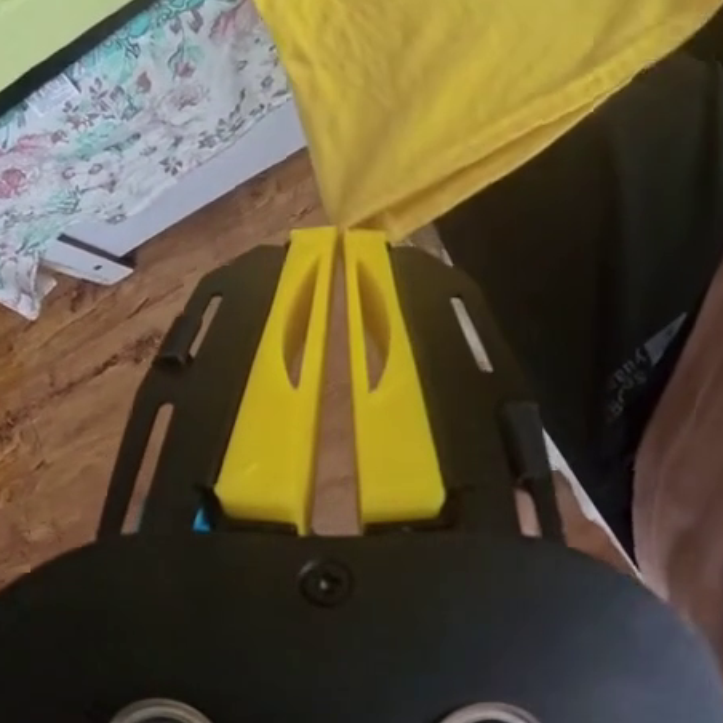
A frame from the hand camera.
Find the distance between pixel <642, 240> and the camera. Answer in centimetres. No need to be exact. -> 18 centimetres
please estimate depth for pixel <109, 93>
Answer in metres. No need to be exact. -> 0.39 metres
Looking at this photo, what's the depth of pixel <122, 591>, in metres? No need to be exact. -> 0.05 metres
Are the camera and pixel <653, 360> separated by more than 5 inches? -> Yes
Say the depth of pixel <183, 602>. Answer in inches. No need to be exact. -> 2 inches
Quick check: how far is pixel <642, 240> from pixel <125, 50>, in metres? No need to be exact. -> 0.48 metres
